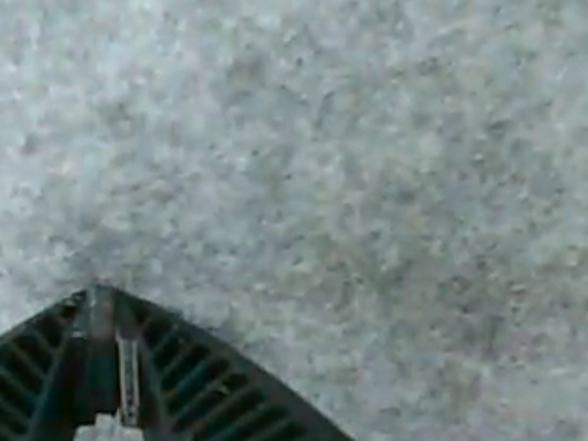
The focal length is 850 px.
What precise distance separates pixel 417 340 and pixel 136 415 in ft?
0.137

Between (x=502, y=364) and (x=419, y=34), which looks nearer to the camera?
(x=419, y=34)

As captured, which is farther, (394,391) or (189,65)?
(394,391)

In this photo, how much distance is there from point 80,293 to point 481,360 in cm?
5.8

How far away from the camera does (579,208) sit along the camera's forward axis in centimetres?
12.4

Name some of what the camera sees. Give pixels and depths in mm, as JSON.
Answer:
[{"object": "bare grey table", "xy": [328, 10], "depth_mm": 107}]

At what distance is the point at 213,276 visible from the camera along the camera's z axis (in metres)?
0.118

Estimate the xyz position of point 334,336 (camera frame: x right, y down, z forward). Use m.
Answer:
(0.006, 0.016, 0.125)

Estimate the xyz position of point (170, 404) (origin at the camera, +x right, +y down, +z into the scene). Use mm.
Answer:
(-14, 21, 101)

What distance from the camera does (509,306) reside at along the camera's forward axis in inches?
5.02

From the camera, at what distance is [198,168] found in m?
0.112

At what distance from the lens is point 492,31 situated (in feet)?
0.369

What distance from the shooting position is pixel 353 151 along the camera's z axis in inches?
4.53

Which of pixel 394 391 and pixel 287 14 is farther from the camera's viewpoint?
pixel 394 391

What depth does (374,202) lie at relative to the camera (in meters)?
0.118

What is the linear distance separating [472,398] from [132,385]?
0.051 meters

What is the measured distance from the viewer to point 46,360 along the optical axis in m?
0.106
